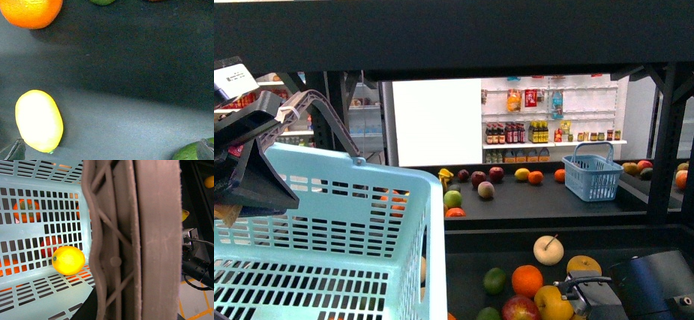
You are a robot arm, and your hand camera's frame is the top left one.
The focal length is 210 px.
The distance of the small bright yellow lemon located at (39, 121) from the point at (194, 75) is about twenty centimetres.
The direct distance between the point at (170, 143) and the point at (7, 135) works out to twenty-two centimetres.
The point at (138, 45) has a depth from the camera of thirty-one centimetres.
